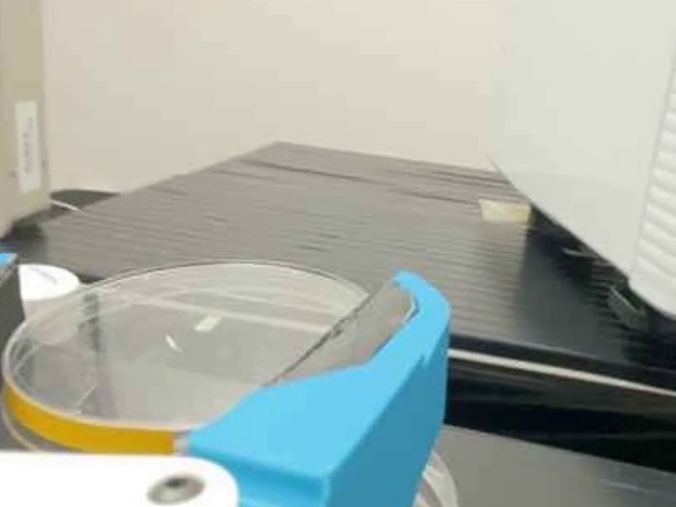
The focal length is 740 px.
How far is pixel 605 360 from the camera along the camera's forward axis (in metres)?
0.355

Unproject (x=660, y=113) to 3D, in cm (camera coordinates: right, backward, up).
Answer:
(13.2, -29.6, 5.8)

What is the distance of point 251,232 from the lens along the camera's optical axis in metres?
0.536

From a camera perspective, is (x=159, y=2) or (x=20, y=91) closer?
(x=20, y=91)

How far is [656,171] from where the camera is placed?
0.294m

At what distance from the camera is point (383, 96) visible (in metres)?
1.020

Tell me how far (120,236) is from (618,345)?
1.016ft

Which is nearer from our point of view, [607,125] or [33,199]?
[607,125]

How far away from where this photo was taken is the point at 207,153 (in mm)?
1103

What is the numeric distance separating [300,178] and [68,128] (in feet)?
1.707

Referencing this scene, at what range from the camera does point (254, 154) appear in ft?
2.956

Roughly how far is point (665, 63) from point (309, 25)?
0.779 m

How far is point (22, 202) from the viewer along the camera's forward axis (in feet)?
1.437

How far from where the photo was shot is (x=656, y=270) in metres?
0.292

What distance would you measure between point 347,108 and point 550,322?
689mm

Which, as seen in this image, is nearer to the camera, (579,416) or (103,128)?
(579,416)

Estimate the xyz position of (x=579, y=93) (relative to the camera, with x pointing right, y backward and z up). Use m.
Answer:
(0.140, -0.420, 0.093)
